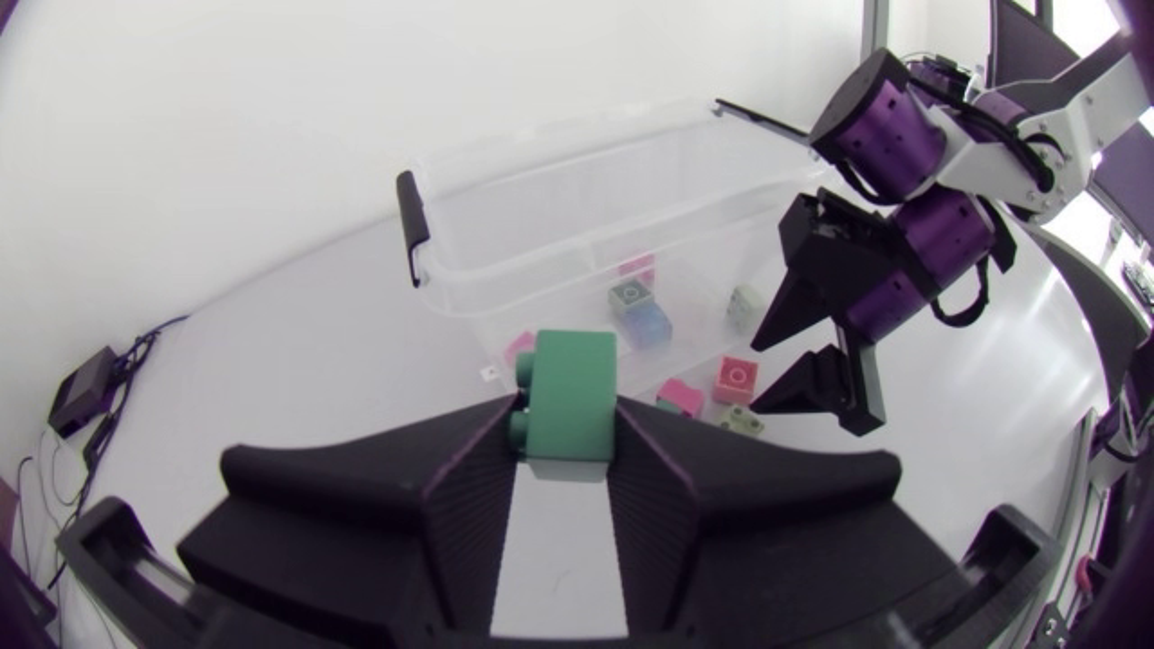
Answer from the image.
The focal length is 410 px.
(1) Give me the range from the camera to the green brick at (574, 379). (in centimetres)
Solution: The green brick at (574, 379) has a depth from the camera of 9.3 cm.
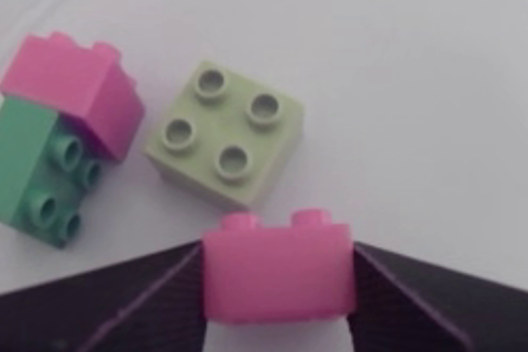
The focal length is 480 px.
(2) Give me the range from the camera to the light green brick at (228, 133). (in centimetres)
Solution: The light green brick at (228, 133) has a depth from the camera of 12.3 cm.
